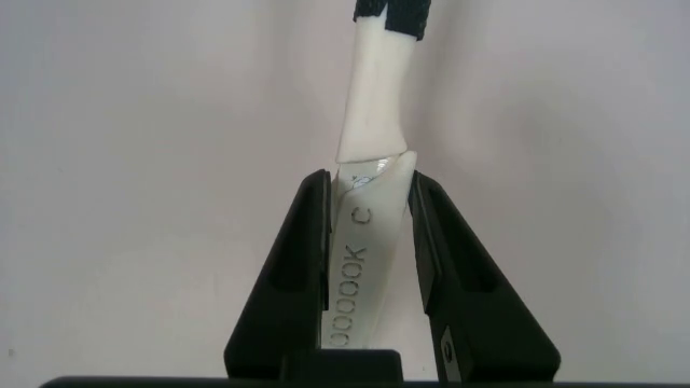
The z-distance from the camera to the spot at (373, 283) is 4.8in.
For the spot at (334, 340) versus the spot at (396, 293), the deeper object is the spot at (396, 293).
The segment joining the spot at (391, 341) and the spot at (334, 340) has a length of 3.2in.
